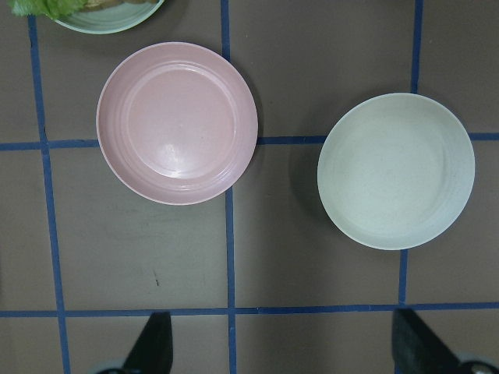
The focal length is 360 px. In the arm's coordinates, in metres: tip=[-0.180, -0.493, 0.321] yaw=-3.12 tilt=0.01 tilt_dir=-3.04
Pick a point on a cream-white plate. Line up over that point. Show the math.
Cream-white plate: at (394, 170)
Going straight down, the gripper lands at: (259, 203)
Offset right in the image ≈ 0.180 m
Offset up in the image ≈ 0.041 m
Image right, in the arm's axes = (cos(yaw), sin(yaw)) = (cos(-3.12), sin(-3.12)) = (-1.000, -0.022)
Image up, in the arm's axes = (-sin(yaw), cos(yaw)) = (0.022, -1.000)
Move = offset right × image right + offset up × image up = 0.180 × (-1.000, -0.022) + 0.041 × (0.022, -1.000) = (-0.179, -0.045) m
Target = tip + move = (-0.180, -0.493) + (-0.179, -0.045) = (-0.359, -0.538) m
Distance to move = √((-0.179)² + (-0.045)²) = 0.185 m
Lined up before the move (within 0.02 m)? 0.185 ≥ 0.02, so no
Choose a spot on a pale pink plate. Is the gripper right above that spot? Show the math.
Pale pink plate: at (176, 122)
Going straight down, the gripper lands at: (259, 203)
Offset right in the image ≈ -0.106 m
Offset up in the image ≈ 0.110 m
Image right, in the arm's axes = (cos(yaw), sin(yaw)) = (cos(-3.12), sin(-3.12)) = (-1.000, -0.022)
Image up, in the arm's axes = (-sin(yaw), cos(yaw)) = (0.022, -1.000)
Move = offset right × image right + offset up × image up = -0.106 × (-1.000, -0.022) + 0.110 × (0.022, -1.000) = (0.108, -0.108) m
Target = tip + move = (-0.180, -0.493) + (0.108, -0.108) = (-0.072, -0.601) m
Distance to move = √(0.108² + (-0.108)²) = 0.153 m
Lined up (within 0.02 m)? 0.153 ≥ 0.02, so no
